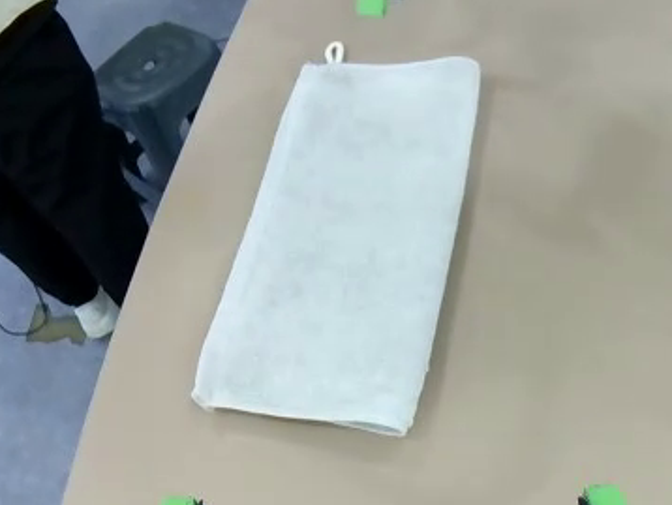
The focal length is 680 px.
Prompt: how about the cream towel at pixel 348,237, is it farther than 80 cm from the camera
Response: No.

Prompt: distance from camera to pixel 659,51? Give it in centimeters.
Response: 60.7 cm, roughly.

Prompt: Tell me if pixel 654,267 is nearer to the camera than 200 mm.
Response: No.

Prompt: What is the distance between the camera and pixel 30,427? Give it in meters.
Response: Pixel 30,427 sits about 1.545 m away.

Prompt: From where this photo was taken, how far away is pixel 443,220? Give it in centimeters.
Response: Approximately 52.9 cm.

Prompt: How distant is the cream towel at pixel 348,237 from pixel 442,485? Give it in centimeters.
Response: It's about 21.2 cm.

